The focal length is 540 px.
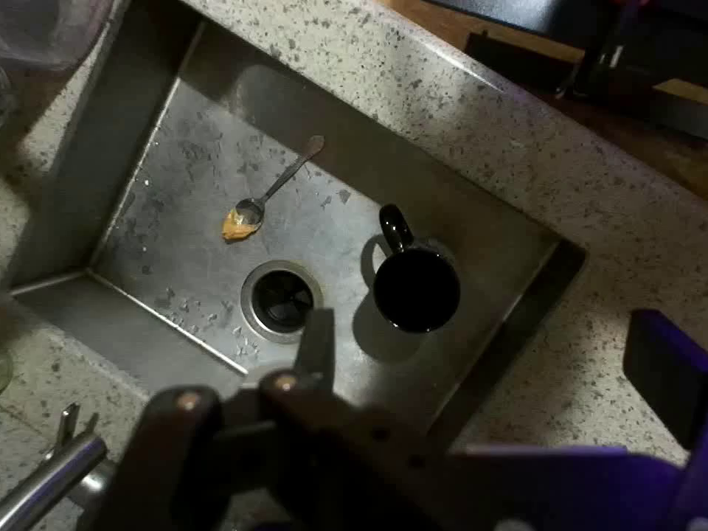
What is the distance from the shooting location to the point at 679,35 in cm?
45.4

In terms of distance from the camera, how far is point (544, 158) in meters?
0.486

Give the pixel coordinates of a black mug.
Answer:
(417, 288)

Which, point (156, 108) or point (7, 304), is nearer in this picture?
point (7, 304)

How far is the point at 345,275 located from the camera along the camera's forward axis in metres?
0.710

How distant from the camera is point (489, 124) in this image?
0.491 metres

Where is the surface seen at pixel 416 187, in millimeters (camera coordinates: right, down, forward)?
(78, -97, 672)

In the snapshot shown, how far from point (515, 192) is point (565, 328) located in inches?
5.44

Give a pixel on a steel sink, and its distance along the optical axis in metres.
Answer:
(195, 178), 0.729 metres

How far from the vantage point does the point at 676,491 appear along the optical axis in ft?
0.246

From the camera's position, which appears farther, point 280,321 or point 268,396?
point 280,321

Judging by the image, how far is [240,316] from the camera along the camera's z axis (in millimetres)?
749

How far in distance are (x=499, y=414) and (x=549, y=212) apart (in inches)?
8.09

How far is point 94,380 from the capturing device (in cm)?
62.9

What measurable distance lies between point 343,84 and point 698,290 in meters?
0.378

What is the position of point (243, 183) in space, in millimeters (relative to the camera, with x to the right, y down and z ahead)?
(-144, -108, 716)

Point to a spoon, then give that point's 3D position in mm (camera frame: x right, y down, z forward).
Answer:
[268,192], at (-110, -94, 708)

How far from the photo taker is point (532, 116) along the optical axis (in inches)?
18.99

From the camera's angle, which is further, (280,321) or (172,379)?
(280,321)

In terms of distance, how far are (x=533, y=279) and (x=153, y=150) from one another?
20.60 inches
